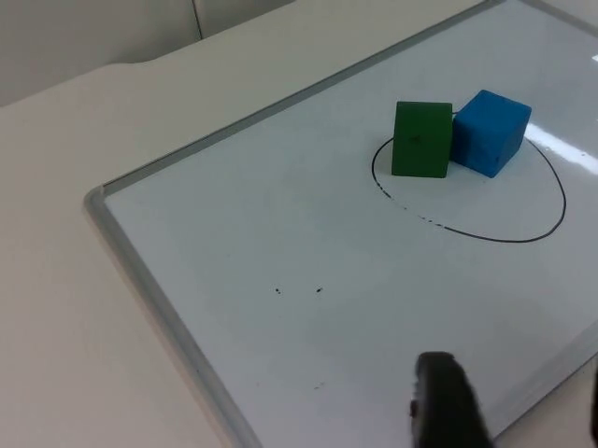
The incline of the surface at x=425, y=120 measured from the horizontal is 2°.
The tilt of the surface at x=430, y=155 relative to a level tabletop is 89°.
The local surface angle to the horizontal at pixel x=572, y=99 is 0°.
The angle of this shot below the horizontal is 48°.
